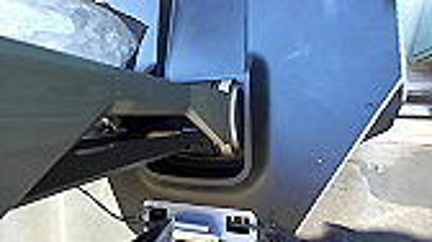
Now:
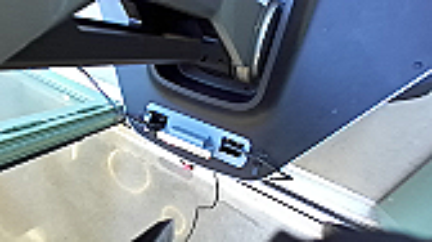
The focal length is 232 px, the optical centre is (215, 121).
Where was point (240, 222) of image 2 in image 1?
out of view
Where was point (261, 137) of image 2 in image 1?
[263, 206]
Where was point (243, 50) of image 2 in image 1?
[219, 130]
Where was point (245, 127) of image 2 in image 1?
[244, 200]
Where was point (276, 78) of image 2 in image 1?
[257, 146]
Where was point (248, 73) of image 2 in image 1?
[230, 148]
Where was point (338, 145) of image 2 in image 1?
[342, 193]
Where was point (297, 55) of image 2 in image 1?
[268, 121]
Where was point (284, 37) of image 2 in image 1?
[251, 110]
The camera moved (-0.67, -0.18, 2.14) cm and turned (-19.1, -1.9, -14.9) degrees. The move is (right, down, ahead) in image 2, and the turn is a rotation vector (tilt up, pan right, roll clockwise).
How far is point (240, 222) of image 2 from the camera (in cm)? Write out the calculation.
Same point in image 1: out of view, so can't triangulate
Depth ≈ 83.6 cm
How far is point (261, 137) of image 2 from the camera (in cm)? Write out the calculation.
Same point in image 1: (263, 206)
Lens distortion: small
Corrected for the turn = (263, 206) rotated by (19.1, 1.9, 14.9) degrees = (255, 136)
Parallax in x = 255 − 261 = -6 px, too small to triangulate
Depth ≈ 39.1 cm
